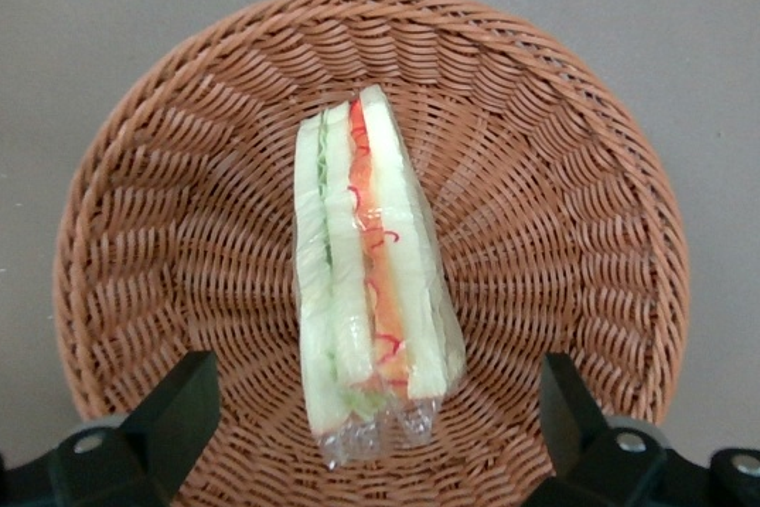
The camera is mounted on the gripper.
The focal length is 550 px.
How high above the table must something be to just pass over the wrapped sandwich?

12.3 centimeters

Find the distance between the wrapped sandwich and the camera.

18.9 centimeters

